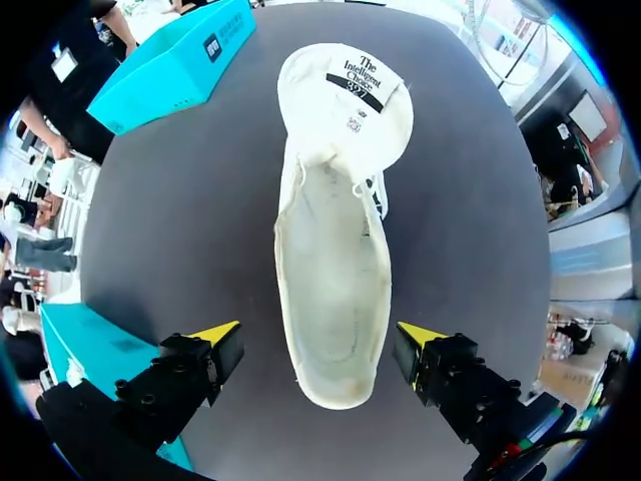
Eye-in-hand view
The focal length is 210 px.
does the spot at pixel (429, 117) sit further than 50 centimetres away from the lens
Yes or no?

No

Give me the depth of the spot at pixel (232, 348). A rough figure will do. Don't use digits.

Nine centimetres

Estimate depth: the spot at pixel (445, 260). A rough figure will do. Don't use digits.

Twenty-two centimetres

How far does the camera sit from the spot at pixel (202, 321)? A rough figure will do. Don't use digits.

Twenty-two centimetres

